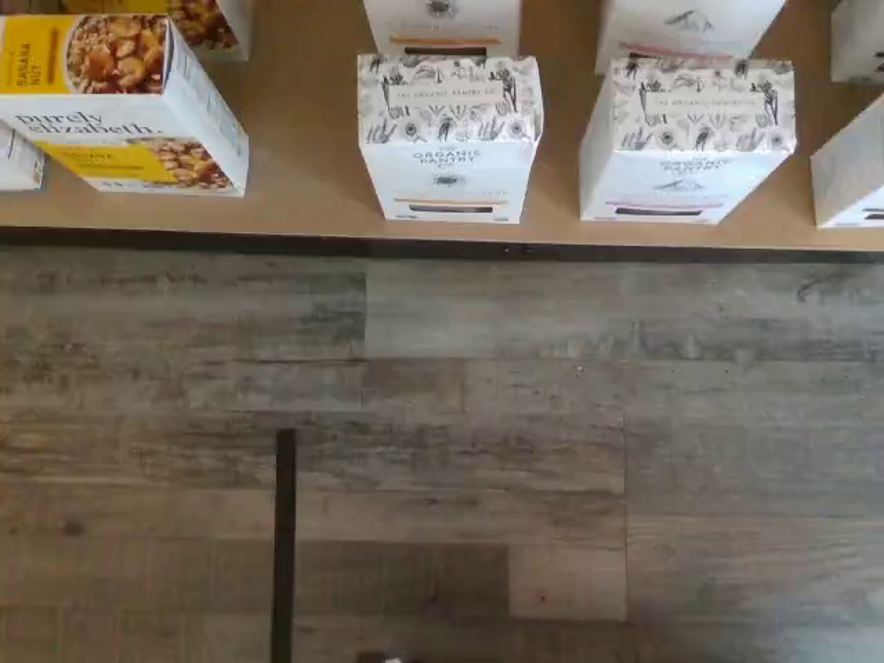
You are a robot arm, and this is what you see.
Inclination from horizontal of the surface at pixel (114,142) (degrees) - 87 deg
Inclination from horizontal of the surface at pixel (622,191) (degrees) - 88 deg
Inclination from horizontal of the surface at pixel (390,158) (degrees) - 90 deg
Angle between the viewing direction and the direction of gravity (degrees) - 9 deg
